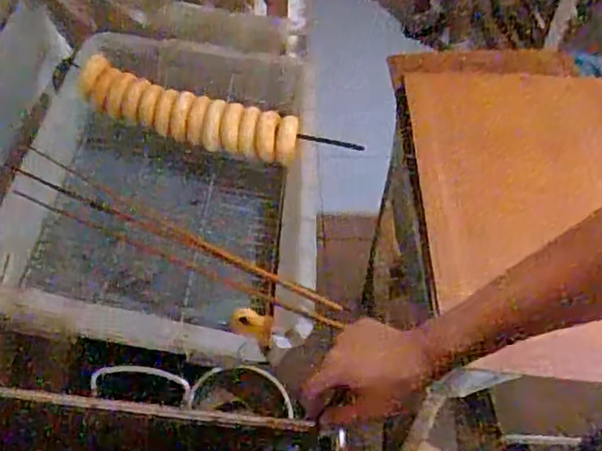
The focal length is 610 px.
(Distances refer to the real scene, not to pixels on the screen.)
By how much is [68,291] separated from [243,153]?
40.7 centimetres

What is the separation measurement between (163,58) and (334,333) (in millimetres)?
701

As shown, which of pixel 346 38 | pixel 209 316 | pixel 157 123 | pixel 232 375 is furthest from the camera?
pixel 346 38

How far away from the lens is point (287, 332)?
827 millimetres

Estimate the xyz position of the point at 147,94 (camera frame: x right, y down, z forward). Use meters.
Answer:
(-0.285, -0.245, 1.089)

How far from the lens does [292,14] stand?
55.58 inches

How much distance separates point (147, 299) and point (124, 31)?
1.916 ft

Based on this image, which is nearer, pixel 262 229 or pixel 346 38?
pixel 262 229

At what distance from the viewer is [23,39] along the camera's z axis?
1.07 metres

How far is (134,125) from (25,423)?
0.57m

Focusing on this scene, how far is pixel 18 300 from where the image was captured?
82.1 cm

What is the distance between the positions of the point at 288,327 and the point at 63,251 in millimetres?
361

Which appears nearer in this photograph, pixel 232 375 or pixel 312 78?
pixel 232 375

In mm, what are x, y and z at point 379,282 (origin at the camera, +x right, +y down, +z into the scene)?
(162, 121, 1365)

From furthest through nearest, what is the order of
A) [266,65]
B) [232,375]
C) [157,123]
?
[266,65] > [157,123] > [232,375]

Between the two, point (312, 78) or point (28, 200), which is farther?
point (312, 78)

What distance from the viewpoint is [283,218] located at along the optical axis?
118.7cm

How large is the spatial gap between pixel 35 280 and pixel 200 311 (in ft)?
0.84

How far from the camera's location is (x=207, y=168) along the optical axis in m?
1.11

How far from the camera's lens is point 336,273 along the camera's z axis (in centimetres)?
132.1

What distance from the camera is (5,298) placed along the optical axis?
807mm

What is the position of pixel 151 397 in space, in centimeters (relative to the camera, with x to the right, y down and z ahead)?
(-20.8, 23.8, 83.6)

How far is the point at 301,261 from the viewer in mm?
1273
